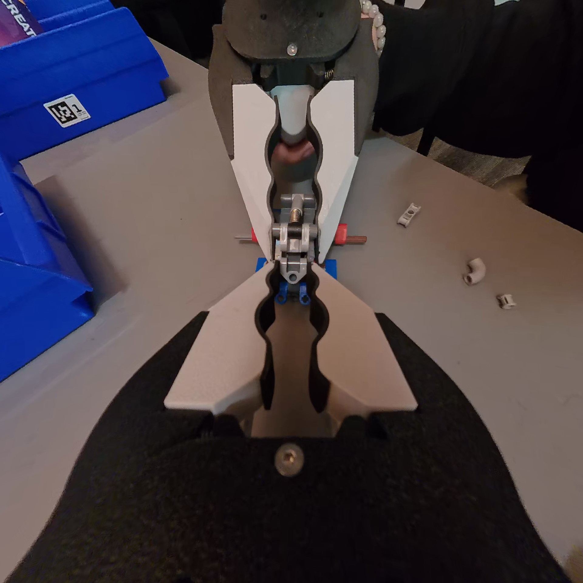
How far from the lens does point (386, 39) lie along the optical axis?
19.1cm

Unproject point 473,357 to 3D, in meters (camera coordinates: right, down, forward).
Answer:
(0.112, 0.041, 0.150)

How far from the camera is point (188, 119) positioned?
30.5cm

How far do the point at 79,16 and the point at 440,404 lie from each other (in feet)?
2.304

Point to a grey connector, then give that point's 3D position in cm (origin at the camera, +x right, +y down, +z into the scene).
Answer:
[408,214], at (9.4, -6.2, 19.7)

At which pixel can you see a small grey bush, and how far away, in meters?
[505, 300], 0.159 meters

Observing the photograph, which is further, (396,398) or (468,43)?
(468,43)

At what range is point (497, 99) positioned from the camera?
0.222m

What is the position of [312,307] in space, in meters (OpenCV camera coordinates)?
(0.009, 0.007, 0.105)

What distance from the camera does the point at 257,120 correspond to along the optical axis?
0.459ft

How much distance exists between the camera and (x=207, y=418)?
6.2cm

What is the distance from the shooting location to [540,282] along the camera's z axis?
0.550 ft

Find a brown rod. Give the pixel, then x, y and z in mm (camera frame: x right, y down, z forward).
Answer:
[354,239], at (49, -41, 190)

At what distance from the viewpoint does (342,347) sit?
81 millimetres

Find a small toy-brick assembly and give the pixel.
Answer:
(294,249)

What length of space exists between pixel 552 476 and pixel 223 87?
0.879 ft

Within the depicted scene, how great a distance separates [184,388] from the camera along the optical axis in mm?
68

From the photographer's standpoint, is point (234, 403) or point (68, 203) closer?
point (234, 403)

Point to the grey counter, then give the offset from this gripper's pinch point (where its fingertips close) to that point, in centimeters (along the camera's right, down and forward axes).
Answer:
(151,202), offset (-13.9, -7.4, 9.0)

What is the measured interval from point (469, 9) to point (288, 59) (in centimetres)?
17.5

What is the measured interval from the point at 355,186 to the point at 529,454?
0.216 meters

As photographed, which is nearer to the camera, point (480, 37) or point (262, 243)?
point (262, 243)
